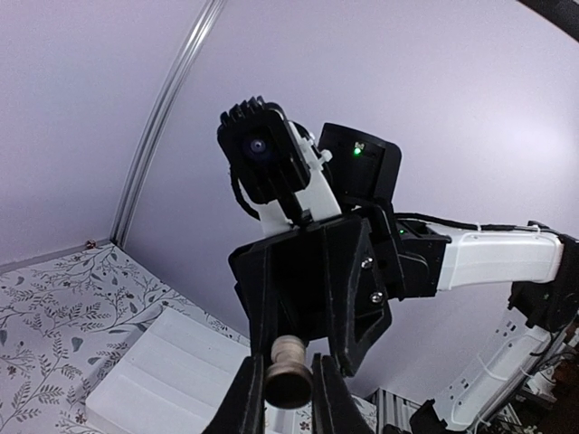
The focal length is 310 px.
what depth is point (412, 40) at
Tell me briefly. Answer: 51.3 cm.
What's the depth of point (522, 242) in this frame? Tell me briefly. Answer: Looks like 25.4 cm.
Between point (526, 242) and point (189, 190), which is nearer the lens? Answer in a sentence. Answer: Point (526, 242) is closer.
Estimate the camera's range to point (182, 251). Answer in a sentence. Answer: I'd say 67.8 cm.
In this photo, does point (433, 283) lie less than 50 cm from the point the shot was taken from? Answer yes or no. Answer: yes
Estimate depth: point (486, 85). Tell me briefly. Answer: Depth: 48.6 cm.
